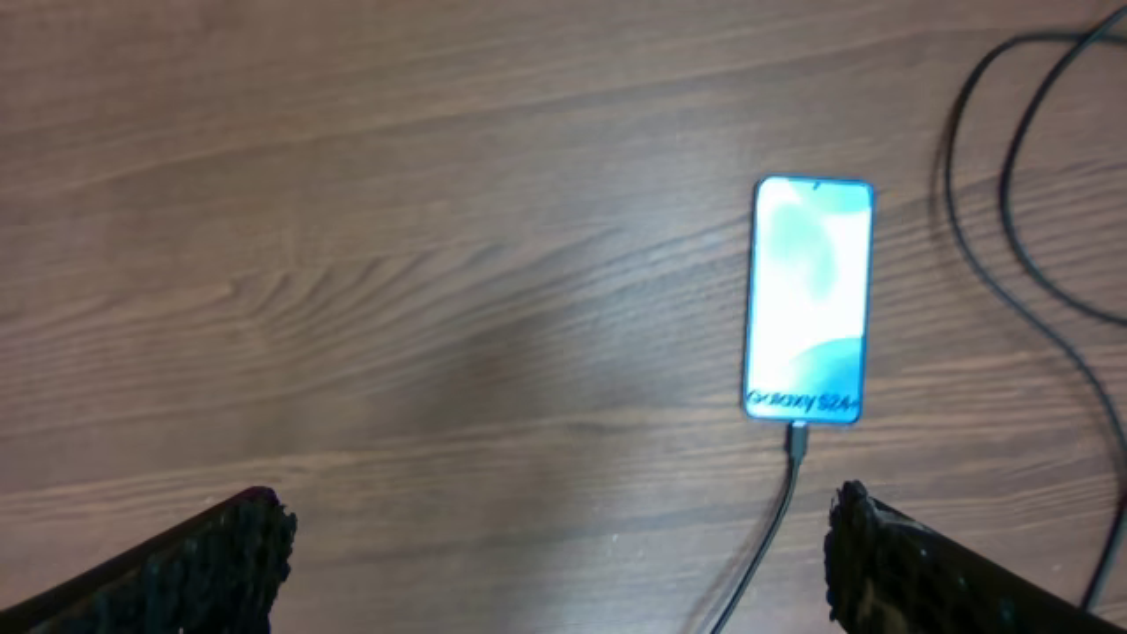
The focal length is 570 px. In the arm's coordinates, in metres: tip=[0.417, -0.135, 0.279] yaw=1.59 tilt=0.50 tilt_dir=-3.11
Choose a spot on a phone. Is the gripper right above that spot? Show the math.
Phone: at (812, 212)
Going straight down, the gripper lands at: (565, 387)
Gap right in the picture ≈ 0.160 m
Gap up in the picture ≈ 0.116 m
Picture right, in the arm's axes = (cos(yaw), sin(yaw)) = (cos(1.59), sin(1.59)) = (-0.019, 1.000)
Picture up, in the arm's axes = (-sin(yaw), cos(yaw)) = (-1.000, -0.019)
Move = gap right · picture right + gap up · picture up = 0.160 · (-0.019, 1.000) + 0.116 · (-1.000, -0.019) = (-0.119, 0.158) m
Goal = tip + move = (0.417, -0.135) + (-0.119, 0.158) = (0.298, 0.023) m
Distance to move = √((-0.119)² + 0.158²) = 0.198 m
Lined up (within 0.02 m)? 0.198 ≥ 0.02, so no
